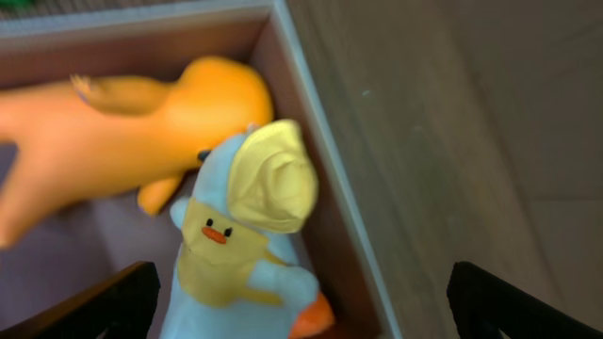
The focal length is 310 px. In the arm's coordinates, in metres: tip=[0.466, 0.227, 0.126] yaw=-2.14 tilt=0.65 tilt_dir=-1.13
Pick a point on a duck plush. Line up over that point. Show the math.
Duck plush: at (240, 246)
Going straight down, the gripper lands at: (249, 249)
Gap right in the picture ≈ -0.004 m
Gap up in the picture ≈ 0.001 m
Picture right, in the arm's axes = (cos(yaw), sin(yaw)) = (cos(-2.14), sin(-2.14)) = (-0.539, -0.842)
Picture up, in the arm's axes = (-sin(yaw), cos(yaw)) = (0.842, -0.539)
Move = gap right × picture right + gap up × picture up = -0.004 × (-0.539, -0.842) + 0.001 × (0.842, -0.539) = (0.003, 0.003) m
New position = tip + move = (0.466, 0.227) + (0.003, 0.003) = (0.469, 0.230) m
Distance to move = √(0.003² + 0.003²) = 0.004 m
Lined up before moving (within 0.02 m)? 0.004 < 0.02, so yes
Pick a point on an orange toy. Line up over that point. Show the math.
Orange toy: at (123, 113)
Going straight down, the gripper lands at: (249, 249)
Gap right in the picture ≈ -0.060 m
Gap up in the picture ≈ 0.065 m
Picture right, in the arm's axes = (cos(yaw), sin(yaw)) = (cos(-2.14), sin(-2.14)) = (-0.539, -0.842)
Picture up, in the arm's axes = (-sin(yaw), cos(yaw)) = (0.842, -0.539)
Move = gap right × picture right + gap up × picture up = -0.060 × (-0.539, -0.842) + 0.065 × (0.842, -0.539) = (0.087, 0.015) m
New position = tip + move = (0.466, 0.227) + (0.087, 0.015) = (0.553, 0.242) m
Distance to move = √(0.087² + 0.015²) = 0.088 m
Lined up before moving (within 0.02 m)? 0.088 ≥ 0.02, so no
